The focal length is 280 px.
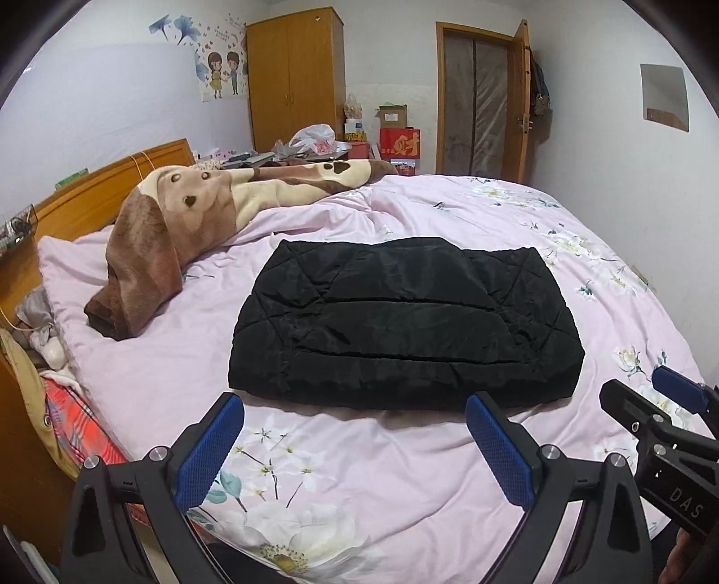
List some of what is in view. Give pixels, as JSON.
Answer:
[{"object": "black quilted jacket", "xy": [404, 324]}]

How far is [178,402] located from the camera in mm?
347

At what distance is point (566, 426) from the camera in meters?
0.26

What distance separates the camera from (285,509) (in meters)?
0.22

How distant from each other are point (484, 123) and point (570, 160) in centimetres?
130.0

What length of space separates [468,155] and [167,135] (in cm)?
294.0

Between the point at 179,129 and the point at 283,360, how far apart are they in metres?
1.85

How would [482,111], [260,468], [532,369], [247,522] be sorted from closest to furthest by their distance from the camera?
1. [247,522]
2. [260,468]
3. [532,369]
4. [482,111]

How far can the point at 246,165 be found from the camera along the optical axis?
1264mm

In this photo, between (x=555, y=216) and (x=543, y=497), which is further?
(x=555, y=216)

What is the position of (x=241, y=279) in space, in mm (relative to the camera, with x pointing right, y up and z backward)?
(-271, 81, -609)

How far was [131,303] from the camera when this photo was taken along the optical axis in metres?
0.45

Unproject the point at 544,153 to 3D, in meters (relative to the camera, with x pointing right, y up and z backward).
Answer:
(1.751, 1.496, -1.802)

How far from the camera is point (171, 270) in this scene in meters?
0.55

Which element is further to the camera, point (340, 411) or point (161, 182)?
point (161, 182)

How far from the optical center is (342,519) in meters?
0.23

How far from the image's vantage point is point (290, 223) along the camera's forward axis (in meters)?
0.76

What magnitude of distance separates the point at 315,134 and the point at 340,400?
2.04 m
